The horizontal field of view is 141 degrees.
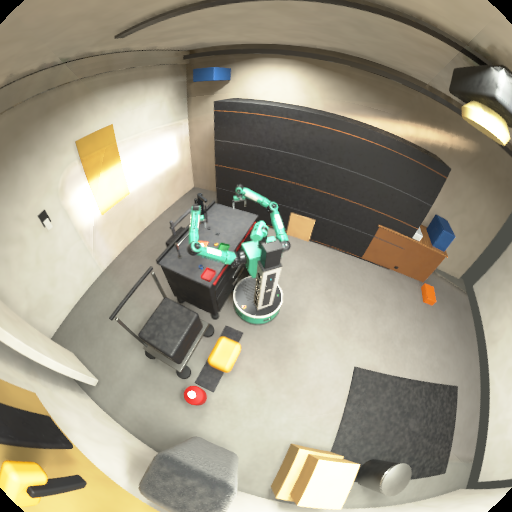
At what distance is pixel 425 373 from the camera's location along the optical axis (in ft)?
6.147

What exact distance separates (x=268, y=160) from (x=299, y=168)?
0.451 metres

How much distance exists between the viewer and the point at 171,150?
3250mm

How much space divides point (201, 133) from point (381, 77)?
10.542 ft

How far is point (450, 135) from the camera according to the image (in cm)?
169.9

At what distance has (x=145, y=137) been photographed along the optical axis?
256.3cm

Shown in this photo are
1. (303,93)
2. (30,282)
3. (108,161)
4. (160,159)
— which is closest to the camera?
(30,282)

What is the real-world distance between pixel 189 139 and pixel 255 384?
4249 mm

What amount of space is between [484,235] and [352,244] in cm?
295.9

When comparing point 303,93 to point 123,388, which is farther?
point 303,93

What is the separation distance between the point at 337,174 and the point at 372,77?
1592mm

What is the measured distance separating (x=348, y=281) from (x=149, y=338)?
2708 millimetres

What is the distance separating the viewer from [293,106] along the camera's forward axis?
7.414 feet

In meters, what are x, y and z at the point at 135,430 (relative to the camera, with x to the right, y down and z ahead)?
(-1.263, 1.829, 1.369)

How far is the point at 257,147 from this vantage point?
262.5cm

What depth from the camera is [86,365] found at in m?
1.717

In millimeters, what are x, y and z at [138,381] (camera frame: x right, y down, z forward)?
(-1303, 1391, 1758)

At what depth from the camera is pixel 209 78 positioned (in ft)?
6.999

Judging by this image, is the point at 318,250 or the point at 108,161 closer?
the point at 108,161

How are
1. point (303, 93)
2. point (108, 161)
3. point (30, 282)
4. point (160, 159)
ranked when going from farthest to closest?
point (160, 159) → point (303, 93) → point (108, 161) → point (30, 282)

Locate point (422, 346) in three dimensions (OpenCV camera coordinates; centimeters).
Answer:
(243.7, 132.5, 215.5)

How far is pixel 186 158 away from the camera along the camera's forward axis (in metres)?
3.750

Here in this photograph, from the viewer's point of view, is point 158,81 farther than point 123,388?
Yes
